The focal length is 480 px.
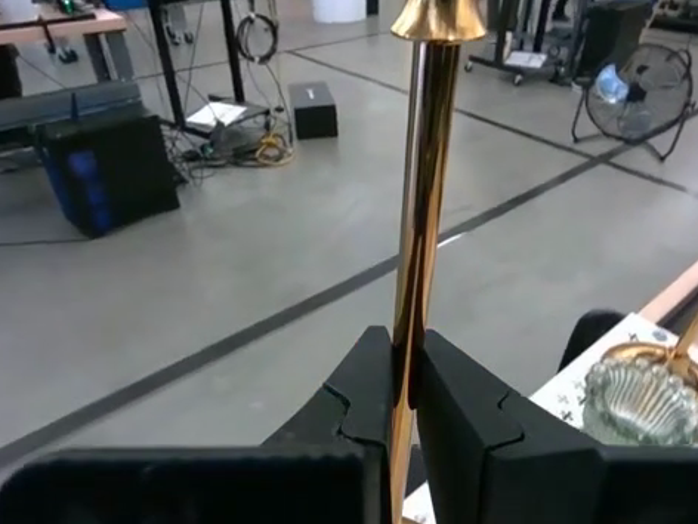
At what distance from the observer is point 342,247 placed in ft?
6.973

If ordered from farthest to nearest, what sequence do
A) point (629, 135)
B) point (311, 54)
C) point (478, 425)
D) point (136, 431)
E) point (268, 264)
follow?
point (311, 54) > point (629, 135) > point (268, 264) > point (136, 431) > point (478, 425)

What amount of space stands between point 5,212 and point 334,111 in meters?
1.884

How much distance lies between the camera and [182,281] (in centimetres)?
196.0

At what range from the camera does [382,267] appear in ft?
6.582

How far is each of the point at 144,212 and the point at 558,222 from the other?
6.495 feet

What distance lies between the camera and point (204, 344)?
1.671 meters

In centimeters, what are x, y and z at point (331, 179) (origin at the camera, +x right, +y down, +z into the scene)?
(-9.3, -45.3, 265.9)

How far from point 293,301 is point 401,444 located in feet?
5.782

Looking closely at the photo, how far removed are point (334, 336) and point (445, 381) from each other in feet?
5.353

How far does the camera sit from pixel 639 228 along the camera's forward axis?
7.202ft

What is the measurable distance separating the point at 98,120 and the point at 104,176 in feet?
0.778

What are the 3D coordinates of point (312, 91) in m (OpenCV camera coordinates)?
(-0.245, -1.160, 3.263)

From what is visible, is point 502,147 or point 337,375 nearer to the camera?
point 337,375

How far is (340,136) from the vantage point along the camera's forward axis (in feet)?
10.325

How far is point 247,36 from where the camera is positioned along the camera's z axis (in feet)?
9.558

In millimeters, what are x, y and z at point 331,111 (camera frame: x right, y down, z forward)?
(-107, -951, 3044)

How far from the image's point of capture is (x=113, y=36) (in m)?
2.244

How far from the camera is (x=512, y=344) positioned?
1.630 metres

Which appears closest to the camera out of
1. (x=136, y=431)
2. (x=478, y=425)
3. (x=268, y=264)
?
(x=478, y=425)

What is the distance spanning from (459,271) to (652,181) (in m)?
1.420

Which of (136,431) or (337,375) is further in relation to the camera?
(136,431)

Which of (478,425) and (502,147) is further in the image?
(502,147)
